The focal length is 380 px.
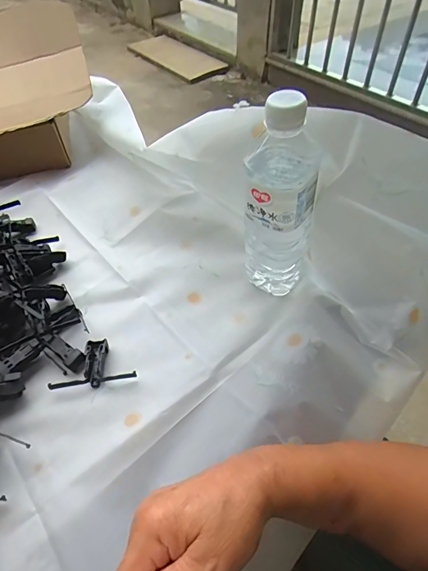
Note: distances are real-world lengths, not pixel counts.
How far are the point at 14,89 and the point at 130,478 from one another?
60.2 centimetres

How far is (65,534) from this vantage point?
0.294 meters

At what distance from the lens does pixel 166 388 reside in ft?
1.219

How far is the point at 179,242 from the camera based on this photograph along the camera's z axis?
0.492 meters

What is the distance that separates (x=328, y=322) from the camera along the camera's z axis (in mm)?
383

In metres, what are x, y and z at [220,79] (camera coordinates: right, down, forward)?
(0.038, -1.202, 2.231)

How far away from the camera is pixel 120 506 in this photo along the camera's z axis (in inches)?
11.87

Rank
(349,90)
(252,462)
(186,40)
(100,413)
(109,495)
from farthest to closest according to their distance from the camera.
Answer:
(186,40)
(349,90)
(100,413)
(109,495)
(252,462)

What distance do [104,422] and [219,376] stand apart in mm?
116

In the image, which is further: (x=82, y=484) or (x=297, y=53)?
(x=297, y=53)

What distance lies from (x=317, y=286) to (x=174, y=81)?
6.633 ft

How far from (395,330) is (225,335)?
164 mm

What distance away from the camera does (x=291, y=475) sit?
0.258 metres

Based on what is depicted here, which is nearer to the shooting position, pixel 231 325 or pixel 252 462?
pixel 252 462

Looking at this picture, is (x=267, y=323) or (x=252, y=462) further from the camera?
(x=267, y=323)

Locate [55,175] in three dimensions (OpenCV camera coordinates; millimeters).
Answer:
(-255, -176, 613)

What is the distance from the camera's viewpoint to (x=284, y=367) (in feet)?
1.151

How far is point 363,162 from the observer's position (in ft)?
1.042

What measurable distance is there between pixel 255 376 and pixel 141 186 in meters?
0.343

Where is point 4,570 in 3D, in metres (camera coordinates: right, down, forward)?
(-0.156, 0.212, 0.285)

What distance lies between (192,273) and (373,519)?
0.299 metres

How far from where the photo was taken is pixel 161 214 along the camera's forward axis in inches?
20.39

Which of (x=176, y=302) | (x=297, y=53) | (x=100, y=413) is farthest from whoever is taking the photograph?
(x=297, y=53)
